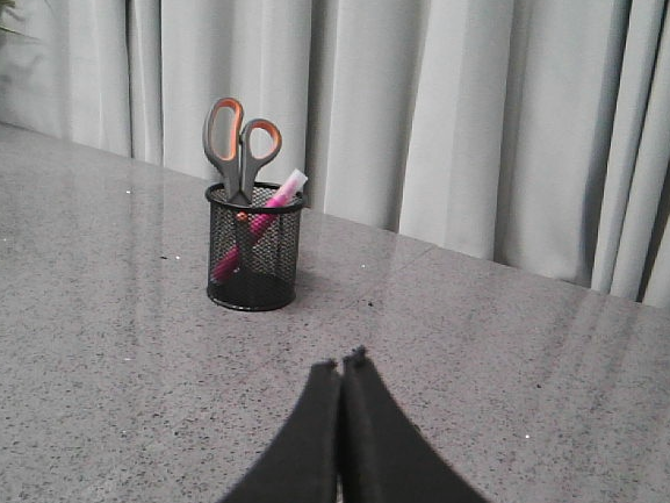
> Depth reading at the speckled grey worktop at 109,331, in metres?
0.449
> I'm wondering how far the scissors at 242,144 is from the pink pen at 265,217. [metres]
0.100
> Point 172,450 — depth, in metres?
0.334
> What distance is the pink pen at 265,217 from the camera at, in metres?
0.485
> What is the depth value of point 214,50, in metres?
0.858
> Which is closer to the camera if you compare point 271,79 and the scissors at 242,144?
scissors at 242,144
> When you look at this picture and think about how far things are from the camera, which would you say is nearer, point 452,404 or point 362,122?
point 452,404
